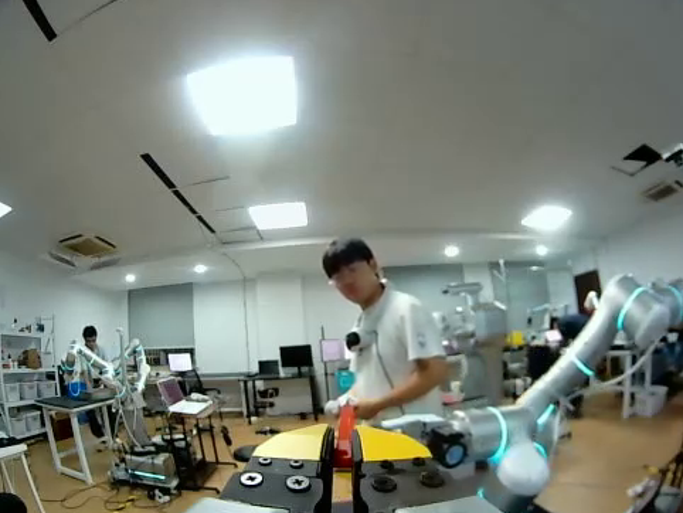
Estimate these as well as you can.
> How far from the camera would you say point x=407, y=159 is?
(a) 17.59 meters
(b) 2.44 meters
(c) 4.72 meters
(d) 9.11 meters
b
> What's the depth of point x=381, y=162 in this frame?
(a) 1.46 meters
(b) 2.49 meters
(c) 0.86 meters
b
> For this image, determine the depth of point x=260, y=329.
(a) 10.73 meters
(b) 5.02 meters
b
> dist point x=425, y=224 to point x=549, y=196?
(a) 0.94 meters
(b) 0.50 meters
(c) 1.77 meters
c
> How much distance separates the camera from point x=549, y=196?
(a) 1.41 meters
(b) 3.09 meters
b
